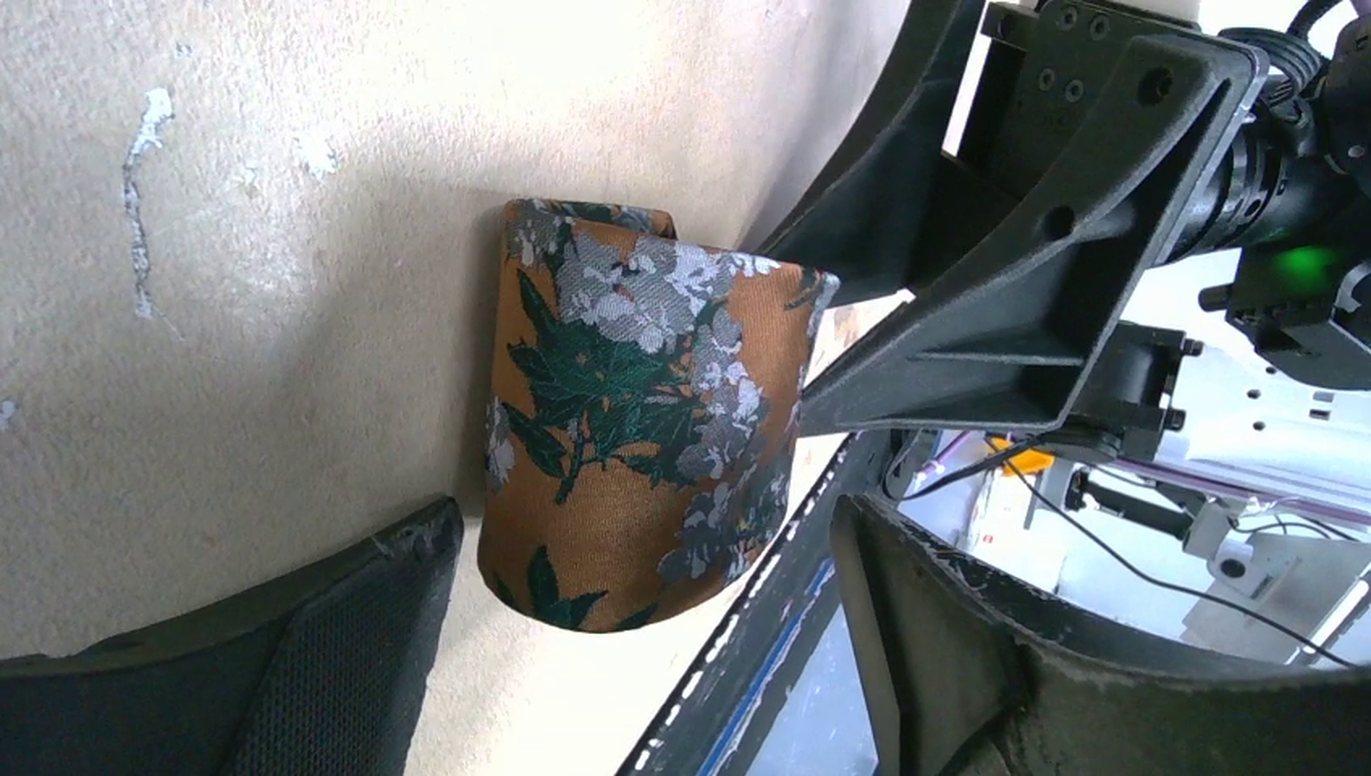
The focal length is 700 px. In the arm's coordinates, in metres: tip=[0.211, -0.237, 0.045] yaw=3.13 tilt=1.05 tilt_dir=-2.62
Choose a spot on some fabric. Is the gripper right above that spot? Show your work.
Fabric: pixel (653, 327)
Going straight down, the gripper lands at: (659, 512)
Error right in the picture: about -0.015 m
Error up in the picture: about 0.046 m
Picture right, in the arm's axes = (cos(yaw), sin(yaw)) = (cos(3.13), sin(3.13)) = (-1.000, 0.012)
Picture up, in the arm's axes = (-sin(yaw), cos(yaw)) = (-0.012, -1.000)
Move = error right * picture right + error up * picture up = -0.015 * (-1.000, 0.012) + 0.046 * (-0.012, -1.000) = (0.014, -0.046) m
New position = tip + move = (0.211, -0.237) + (0.014, -0.046) = (0.225, -0.283) m
Length of the move = sqrt(0.014^2 + (-0.046)^2) = 0.048 m
Lined up (within 0.02 m)? 0.048 >= 0.02, so no
